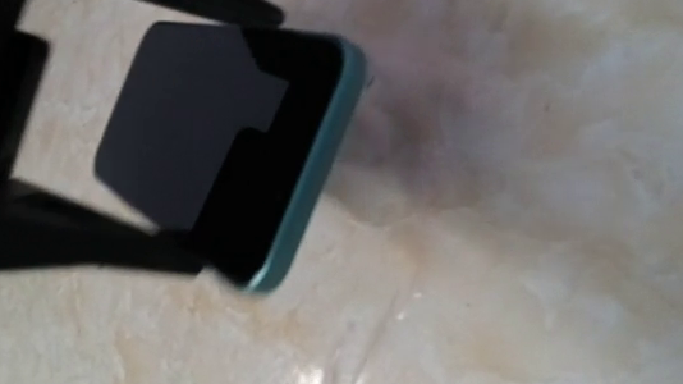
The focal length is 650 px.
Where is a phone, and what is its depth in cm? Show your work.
Location: (232, 117)
Opposite edges: (181, 237), (267, 29)
Size in pixels = √((267 - 181)² + (237 - 29)²) = 225 px
Real size ≈ 6.5 cm
Distance from the camera = focal length × real size / size in pixels = 650 × 6.5 / 225 = 18.8 cm
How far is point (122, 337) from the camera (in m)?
0.312
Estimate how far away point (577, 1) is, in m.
0.199
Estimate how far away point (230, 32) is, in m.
0.200
